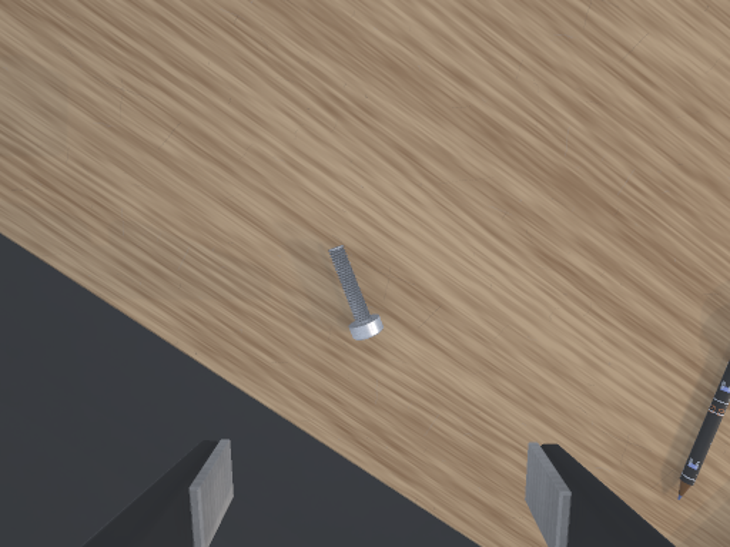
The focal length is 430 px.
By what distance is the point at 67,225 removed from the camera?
255mm

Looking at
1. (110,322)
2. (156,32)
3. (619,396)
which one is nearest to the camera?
(156,32)

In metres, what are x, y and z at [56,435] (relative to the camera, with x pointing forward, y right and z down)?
(0.961, -0.690, 0.362)

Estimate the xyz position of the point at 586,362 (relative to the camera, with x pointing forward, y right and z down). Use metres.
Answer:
(0.261, 0.135, 0.054)

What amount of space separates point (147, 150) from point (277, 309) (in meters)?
0.118

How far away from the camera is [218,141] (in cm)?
24.4

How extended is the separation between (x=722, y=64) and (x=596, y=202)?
0.095 meters

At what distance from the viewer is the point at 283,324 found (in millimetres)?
262

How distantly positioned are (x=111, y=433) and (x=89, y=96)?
0.942m

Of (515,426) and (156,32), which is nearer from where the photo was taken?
(156,32)

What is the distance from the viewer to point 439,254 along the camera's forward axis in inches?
9.92

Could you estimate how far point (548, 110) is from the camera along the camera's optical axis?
237 mm

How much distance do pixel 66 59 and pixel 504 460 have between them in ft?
1.148

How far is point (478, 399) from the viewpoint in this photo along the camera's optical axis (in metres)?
0.267

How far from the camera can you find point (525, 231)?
0.248 meters

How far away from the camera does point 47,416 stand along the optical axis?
95.4 centimetres

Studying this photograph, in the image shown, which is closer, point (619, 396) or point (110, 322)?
point (619, 396)
